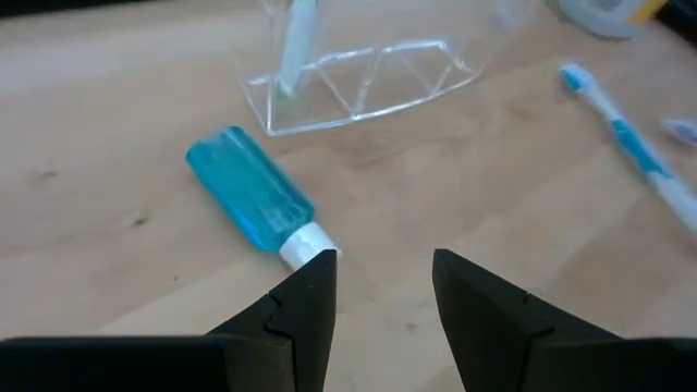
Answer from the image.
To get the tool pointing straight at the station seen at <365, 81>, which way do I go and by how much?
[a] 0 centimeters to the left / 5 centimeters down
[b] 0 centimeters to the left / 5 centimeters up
b
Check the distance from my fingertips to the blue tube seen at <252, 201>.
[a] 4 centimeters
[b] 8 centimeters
b
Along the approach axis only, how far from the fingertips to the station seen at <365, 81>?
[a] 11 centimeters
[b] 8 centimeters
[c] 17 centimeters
c
